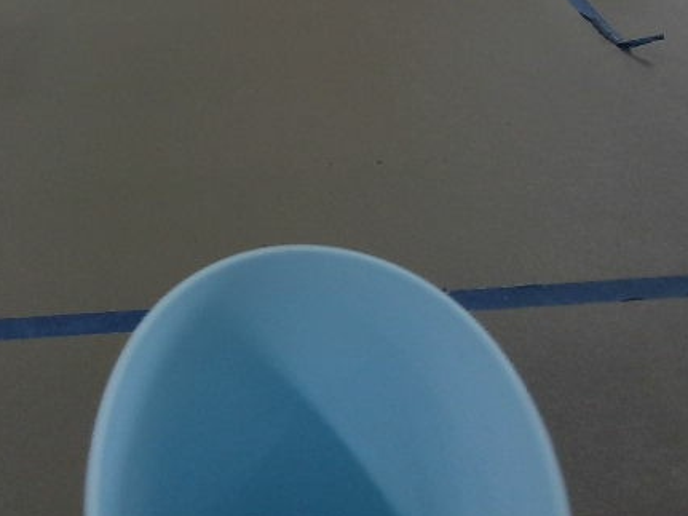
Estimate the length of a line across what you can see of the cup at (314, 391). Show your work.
Physical size ≈ 6.6 cm
Edges: (104, 391), (525, 391)
Apparent size = 525 - 104 = 421 px
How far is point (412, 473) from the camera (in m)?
0.136
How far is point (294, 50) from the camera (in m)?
0.377
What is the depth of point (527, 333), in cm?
23.5
